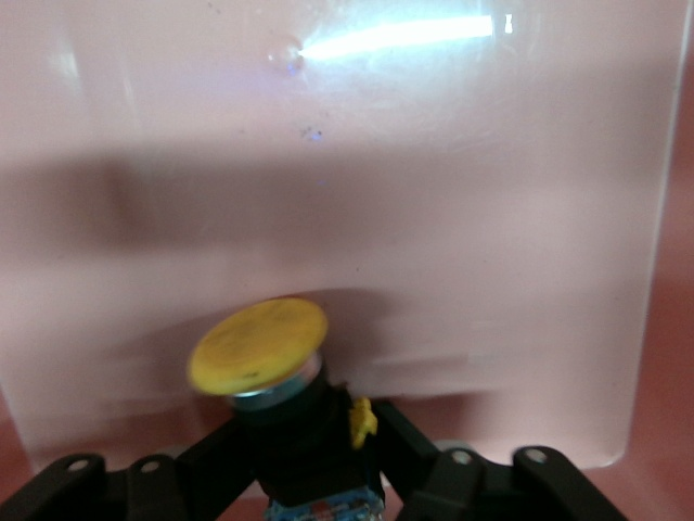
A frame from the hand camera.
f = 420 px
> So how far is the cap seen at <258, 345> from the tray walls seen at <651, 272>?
around 12.3 cm
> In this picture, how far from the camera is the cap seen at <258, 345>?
around 11.6 cm
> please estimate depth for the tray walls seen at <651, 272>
around 13.2 cm
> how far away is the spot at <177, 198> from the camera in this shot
around 12.2 cm
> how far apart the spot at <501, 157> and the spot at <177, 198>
around 9.5 cm
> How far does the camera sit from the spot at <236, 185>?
around 12.2 cm
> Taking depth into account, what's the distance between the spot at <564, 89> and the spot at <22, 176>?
around 15.5 cm
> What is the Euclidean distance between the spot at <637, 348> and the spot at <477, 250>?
around 6.7 cm
